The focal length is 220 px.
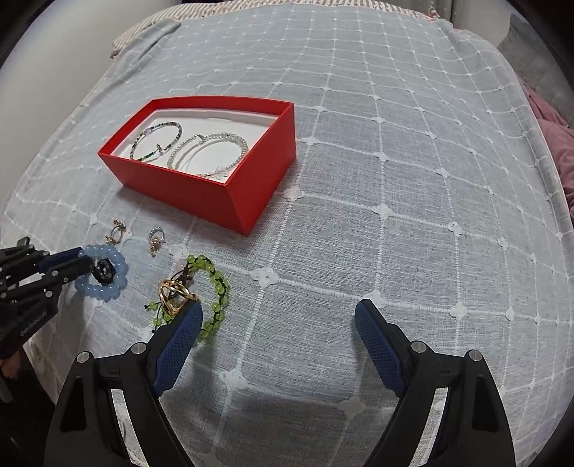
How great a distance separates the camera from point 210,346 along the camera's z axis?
12.2 cm

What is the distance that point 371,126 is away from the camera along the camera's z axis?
208 millimetres

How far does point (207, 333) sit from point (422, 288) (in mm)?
145

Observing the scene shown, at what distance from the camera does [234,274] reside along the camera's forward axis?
0.474ft

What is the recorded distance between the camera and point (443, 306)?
117 mm

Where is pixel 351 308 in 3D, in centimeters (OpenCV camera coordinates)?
(4.3, 4.1, 12.7)

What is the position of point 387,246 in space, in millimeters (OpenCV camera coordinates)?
(75, 3, 142)

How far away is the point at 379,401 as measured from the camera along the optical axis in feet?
0.32

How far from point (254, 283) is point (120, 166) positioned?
6.39 inches

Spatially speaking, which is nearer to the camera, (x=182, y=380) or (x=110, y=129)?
(x=182, y=380)

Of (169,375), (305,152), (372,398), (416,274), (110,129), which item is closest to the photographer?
(169,375)

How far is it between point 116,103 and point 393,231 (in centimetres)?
64.6

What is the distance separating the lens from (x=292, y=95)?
24.8 centimetres

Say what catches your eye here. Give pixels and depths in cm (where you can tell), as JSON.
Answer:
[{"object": "green bracelet", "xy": [218, 282]}, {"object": "grey checked cloth", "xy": [395, 180], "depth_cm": 17.1}, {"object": "pink fabric", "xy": [553, 133]}]

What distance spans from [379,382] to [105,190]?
0.32 metres

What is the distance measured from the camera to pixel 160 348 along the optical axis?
69 millimetres

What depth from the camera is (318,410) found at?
0.10 m

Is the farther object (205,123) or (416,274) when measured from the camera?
(205,123)
